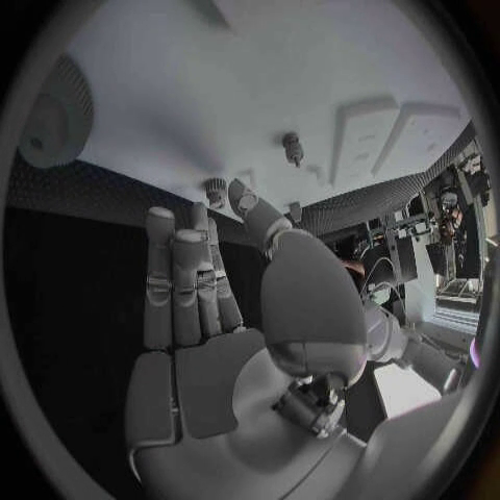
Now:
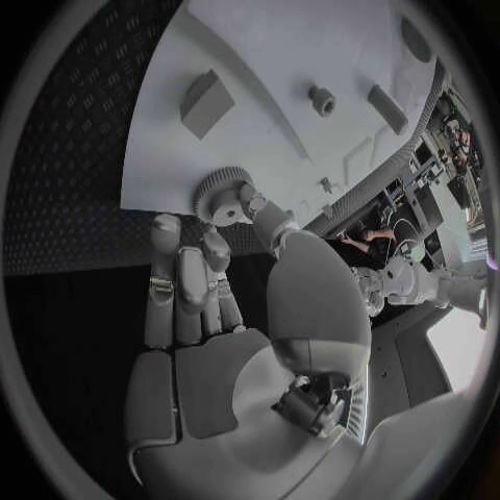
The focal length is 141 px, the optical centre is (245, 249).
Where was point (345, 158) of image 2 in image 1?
[340, 112]
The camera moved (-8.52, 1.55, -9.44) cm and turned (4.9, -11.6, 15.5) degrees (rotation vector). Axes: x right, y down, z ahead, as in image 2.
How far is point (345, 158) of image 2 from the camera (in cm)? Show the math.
Same point in image 1: (340, 112)
Lens distortion: too large to triangulate
Depth by eye ≈ 15.7 cm
